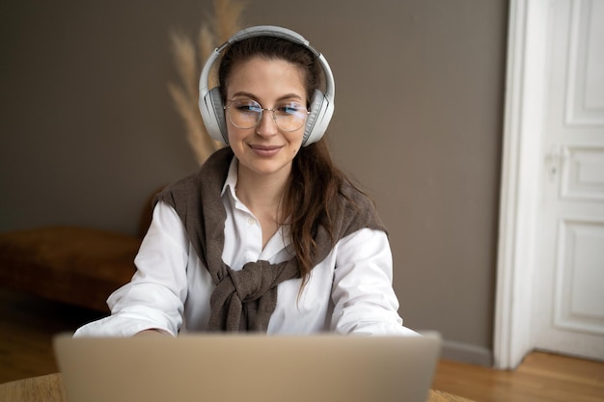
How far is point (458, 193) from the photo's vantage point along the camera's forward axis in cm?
274

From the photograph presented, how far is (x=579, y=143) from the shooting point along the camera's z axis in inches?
108

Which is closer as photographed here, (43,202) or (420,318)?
(420,318)

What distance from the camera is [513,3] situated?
2490mm

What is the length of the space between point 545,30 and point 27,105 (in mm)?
3495

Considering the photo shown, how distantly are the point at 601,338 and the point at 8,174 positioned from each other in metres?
4.08

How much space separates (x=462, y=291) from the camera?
9.16 feet

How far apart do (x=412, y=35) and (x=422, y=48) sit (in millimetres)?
79

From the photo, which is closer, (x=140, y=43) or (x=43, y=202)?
(x=140, y=43)

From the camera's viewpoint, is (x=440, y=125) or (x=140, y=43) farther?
(x=140, y=43)

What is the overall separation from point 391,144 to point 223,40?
3.18 feet

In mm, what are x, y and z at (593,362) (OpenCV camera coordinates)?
(1343, 746, 2768)

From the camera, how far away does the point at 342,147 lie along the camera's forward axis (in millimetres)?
3014

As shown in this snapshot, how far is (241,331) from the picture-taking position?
51.4 inches

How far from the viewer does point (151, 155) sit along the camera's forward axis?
12.2 feet

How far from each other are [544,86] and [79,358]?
2.65 meters

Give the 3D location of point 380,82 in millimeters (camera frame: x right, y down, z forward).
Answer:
(374, -565, 2863)

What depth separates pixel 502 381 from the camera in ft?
8.52

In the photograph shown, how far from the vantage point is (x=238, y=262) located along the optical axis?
4.47ft

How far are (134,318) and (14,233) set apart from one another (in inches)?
113

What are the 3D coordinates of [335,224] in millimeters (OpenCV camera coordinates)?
(73, 51, 1314)

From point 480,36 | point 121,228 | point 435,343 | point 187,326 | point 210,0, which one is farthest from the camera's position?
point 121,228

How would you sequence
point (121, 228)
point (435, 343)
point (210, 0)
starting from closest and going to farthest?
1. point (435, 343)
2. point (210, 0)
3. point (121, 228)
